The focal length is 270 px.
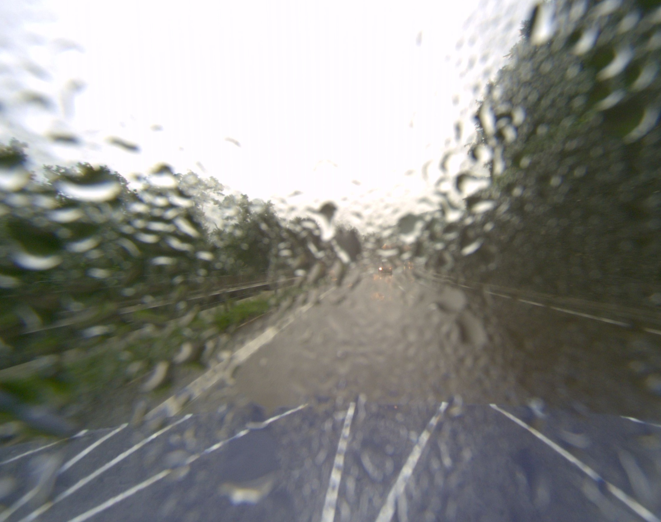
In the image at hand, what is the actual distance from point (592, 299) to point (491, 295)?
4.39 metres

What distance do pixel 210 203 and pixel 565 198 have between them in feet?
136

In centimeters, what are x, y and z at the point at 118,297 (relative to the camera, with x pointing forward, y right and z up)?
(1315, -948, -165)

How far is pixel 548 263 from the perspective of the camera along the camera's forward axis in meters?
10.8

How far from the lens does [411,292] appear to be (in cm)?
1424

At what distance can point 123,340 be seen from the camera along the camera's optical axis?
4.26 metres

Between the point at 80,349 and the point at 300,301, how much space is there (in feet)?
28.4

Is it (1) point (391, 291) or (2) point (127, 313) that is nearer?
(2) point (127, 313)

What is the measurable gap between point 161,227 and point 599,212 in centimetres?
2610

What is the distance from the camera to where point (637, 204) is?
7480mm

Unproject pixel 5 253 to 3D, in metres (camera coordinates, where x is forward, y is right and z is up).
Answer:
(10.81, -11.51, 0.26)

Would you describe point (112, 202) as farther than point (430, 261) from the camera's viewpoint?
No

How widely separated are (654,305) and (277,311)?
34.6ft

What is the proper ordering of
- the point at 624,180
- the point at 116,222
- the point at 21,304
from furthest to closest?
the point at 116,222
the point at 21,304
the point at 624,180

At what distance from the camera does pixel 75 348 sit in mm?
3655

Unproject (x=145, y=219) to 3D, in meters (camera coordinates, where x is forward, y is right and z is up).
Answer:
(22.63, -14.24, 3.14)

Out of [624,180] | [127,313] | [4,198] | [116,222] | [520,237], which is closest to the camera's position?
[624,180]

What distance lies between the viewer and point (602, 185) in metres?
8.94

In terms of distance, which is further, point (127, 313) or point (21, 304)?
point (127, 313)

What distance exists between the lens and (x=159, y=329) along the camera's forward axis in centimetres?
498

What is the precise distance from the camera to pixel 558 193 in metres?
11.4

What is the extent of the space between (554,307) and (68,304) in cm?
1784

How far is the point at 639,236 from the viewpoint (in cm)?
716
